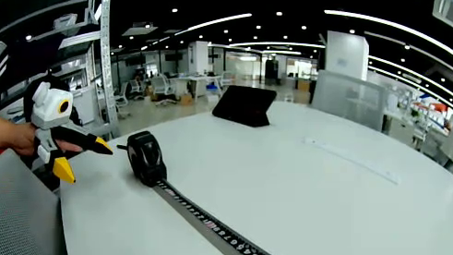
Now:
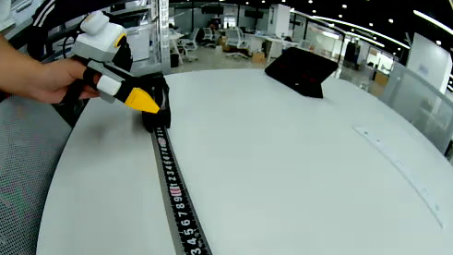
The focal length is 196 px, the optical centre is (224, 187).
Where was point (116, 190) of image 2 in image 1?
[151, 241]
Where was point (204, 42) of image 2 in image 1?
[132, 95]
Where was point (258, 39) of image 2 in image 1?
[183, 81]
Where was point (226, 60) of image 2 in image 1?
[156, 109]
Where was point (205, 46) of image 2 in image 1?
[134, 99]
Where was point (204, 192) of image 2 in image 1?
[228, 220]
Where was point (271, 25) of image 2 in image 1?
[192, 64]
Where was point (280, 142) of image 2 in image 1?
[259, 169]
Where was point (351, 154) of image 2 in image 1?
[311, 161]
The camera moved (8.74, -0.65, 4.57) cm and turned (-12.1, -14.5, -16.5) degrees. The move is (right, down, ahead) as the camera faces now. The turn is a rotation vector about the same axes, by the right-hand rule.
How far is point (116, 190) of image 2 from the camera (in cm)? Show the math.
Same point in image 1: (151, 241)
Lens distortion: too large to triangulate
Depth by eye: about 20.5 cm
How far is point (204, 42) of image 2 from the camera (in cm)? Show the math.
Same point in image 1: (132, 95)
Lens distortion: too large to triangulate
Depth by eye: about 425.1 cm
